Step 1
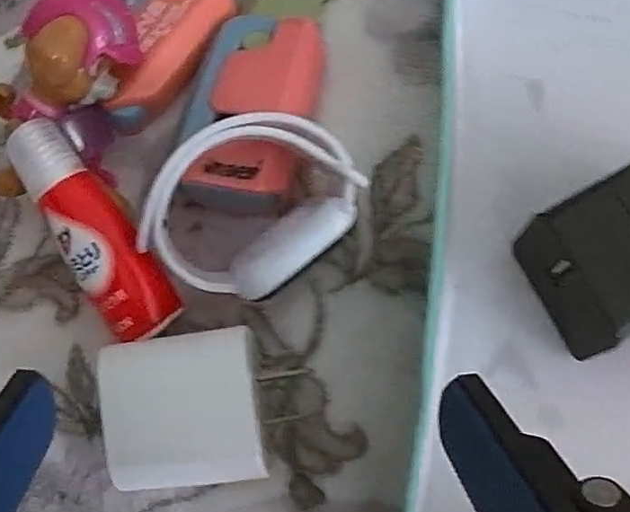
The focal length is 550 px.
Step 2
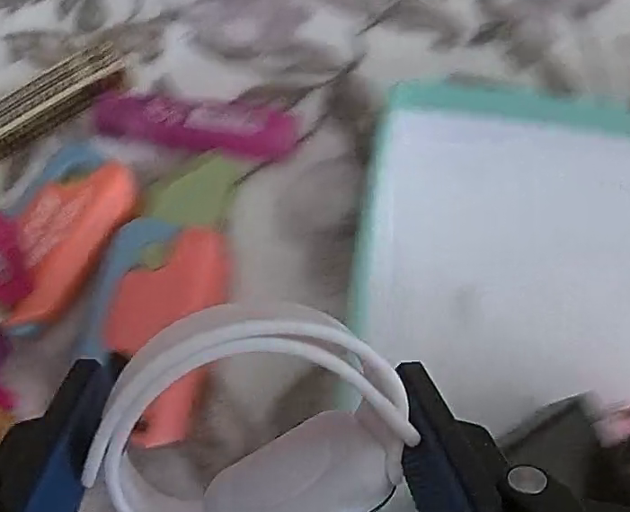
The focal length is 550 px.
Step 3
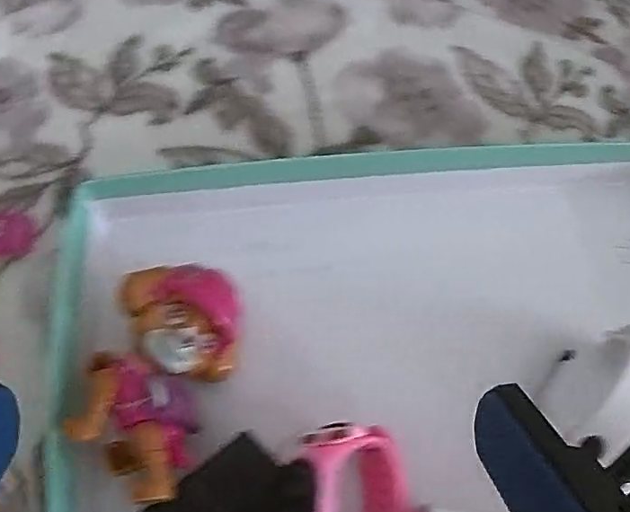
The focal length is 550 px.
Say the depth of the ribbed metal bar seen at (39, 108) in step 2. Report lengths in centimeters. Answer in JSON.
{"result_cm": 19.5}
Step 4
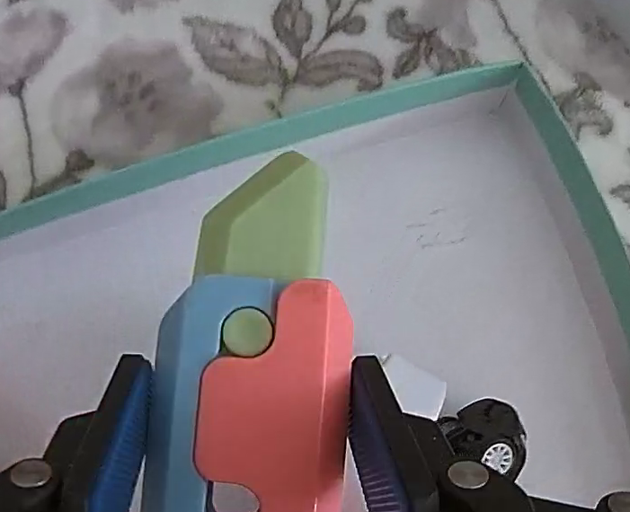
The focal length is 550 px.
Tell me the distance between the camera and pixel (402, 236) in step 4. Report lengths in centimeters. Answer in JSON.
{"result_cm": 19.2}
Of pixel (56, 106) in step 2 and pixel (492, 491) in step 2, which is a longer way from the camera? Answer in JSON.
{"result": "pixel (56, 106) in step 2"}
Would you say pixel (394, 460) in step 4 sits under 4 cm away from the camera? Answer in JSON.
{"result": false}
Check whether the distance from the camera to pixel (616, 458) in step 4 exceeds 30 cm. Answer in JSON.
{"result": false}
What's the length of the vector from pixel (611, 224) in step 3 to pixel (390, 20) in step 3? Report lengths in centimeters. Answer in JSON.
{"result_cm": 15.7}
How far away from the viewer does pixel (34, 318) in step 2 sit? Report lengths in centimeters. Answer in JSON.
{"result_cm": 16.4}
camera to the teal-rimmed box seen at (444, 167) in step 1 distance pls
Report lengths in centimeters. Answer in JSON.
{"result_cm": 14.7}
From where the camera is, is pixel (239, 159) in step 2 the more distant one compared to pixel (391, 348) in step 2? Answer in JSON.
{"result": true}
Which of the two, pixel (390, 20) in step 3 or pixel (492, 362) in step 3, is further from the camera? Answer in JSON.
{"result": "pixel (390, 20) in step 3"}
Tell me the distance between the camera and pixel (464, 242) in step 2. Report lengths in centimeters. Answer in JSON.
{"result_cm": 18.6}
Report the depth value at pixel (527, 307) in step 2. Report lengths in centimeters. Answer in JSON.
{"result_cm": 17.8}
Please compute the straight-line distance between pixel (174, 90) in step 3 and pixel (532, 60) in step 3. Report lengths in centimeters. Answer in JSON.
{"result_cm": 19.4}
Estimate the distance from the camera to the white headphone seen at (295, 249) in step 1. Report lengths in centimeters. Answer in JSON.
{"result_cm": 14.7}
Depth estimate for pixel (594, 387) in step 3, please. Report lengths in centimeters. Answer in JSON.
{"result_cm": 18.3}
